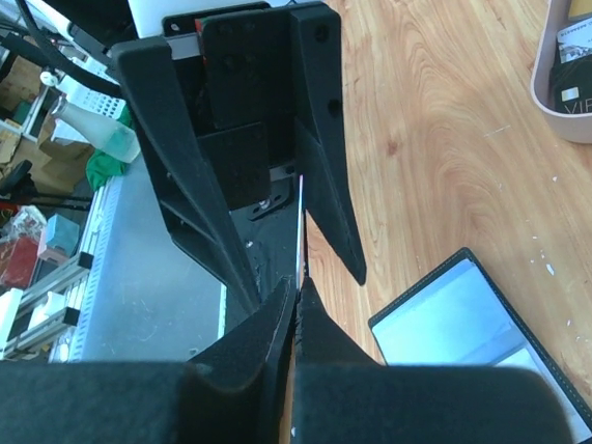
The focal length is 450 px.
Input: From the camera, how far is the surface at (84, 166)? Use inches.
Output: 138.2 inches
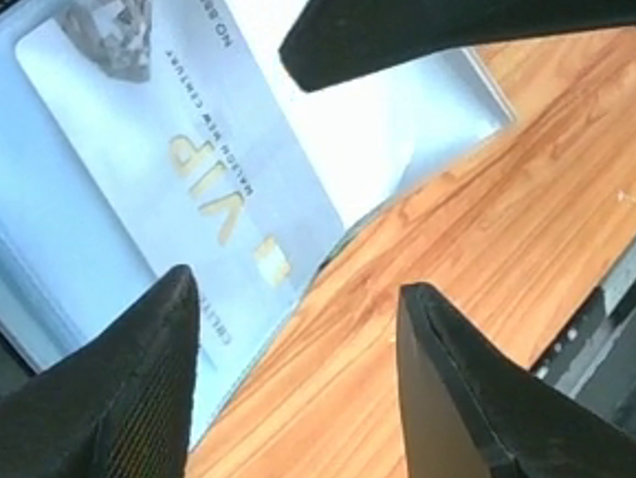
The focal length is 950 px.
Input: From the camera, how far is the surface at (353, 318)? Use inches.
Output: 10.3 inches
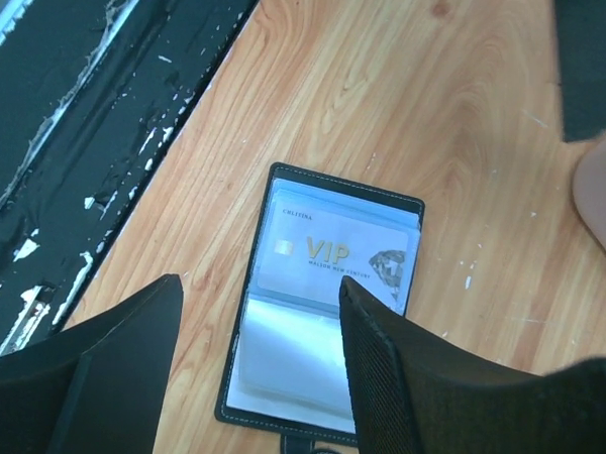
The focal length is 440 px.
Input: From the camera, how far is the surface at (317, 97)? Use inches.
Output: 11.6 inches
